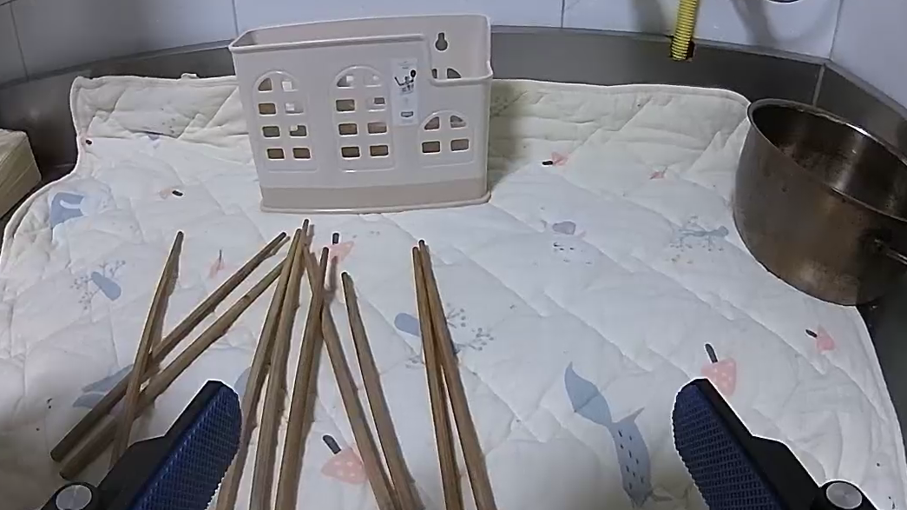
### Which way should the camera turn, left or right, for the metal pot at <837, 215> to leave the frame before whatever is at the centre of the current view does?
left

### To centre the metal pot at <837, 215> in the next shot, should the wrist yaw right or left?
right

